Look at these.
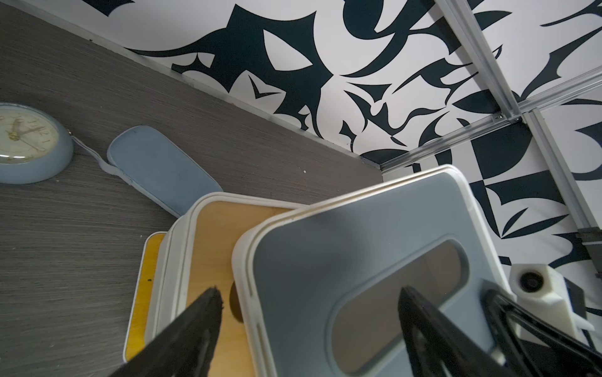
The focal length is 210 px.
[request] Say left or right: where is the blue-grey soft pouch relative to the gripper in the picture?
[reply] left
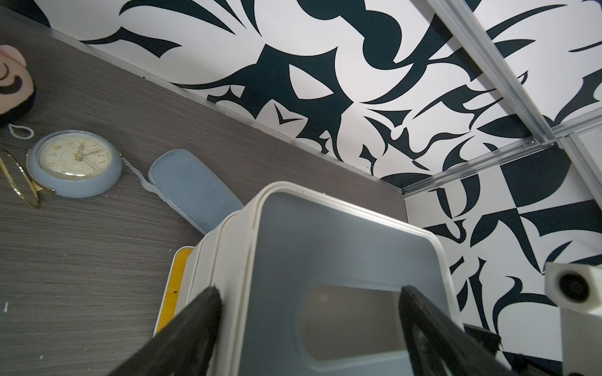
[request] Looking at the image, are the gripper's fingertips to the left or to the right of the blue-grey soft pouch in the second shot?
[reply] right
